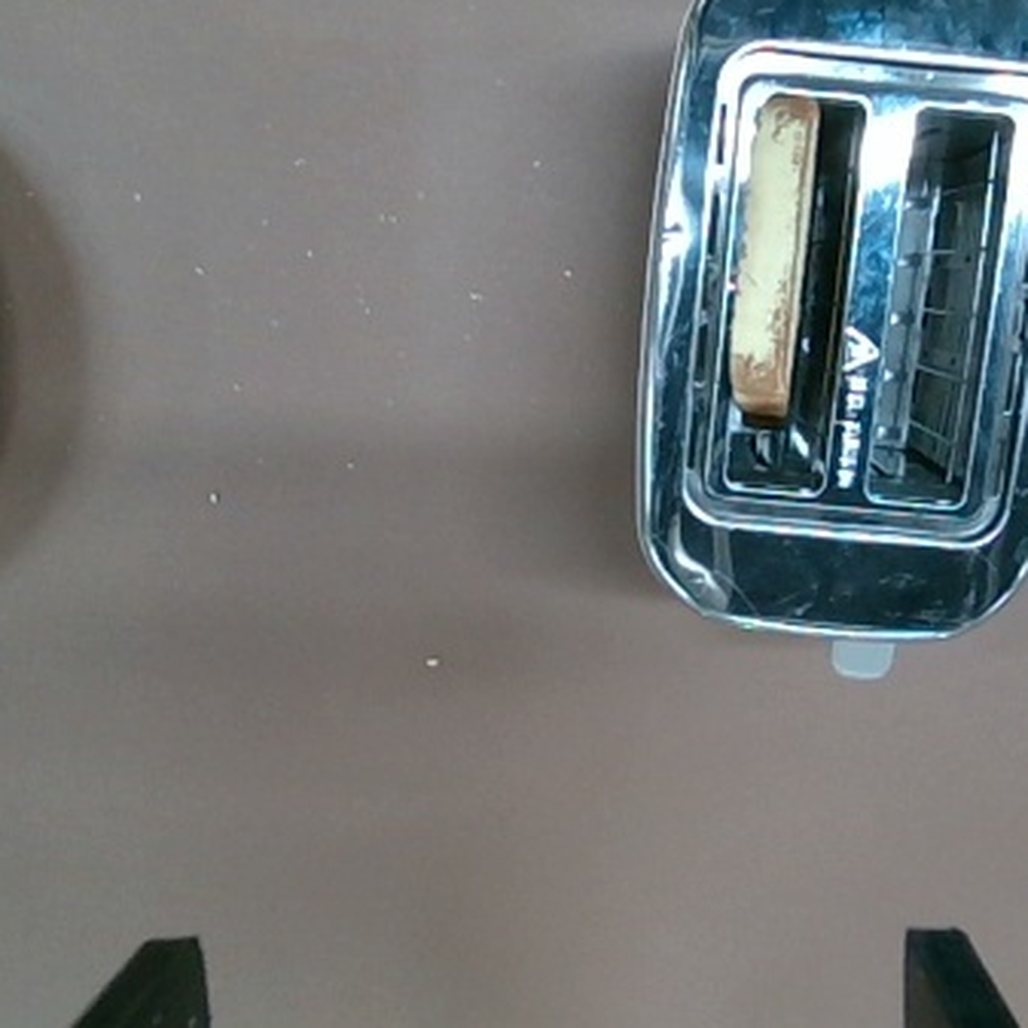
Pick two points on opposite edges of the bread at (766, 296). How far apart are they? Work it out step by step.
Real size ≈ 11.1 cm
Edges: (753, 417), (790, 98)
Size in pixels = √((790 − 753)² + (417 − 98)²) = 321 px
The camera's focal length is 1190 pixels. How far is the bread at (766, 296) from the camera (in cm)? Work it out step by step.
Depth = focal length × real size / size in pixels = 1190 × 11.1 / 321 = 41.1 cm
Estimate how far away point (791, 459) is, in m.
0.435
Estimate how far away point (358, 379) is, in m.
0.605
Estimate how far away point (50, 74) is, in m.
0.579
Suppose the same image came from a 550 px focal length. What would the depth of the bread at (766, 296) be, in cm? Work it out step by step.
Depth = focal length × real size / size in pixels = 550 × 11.1 / 321 = 19.0 cm
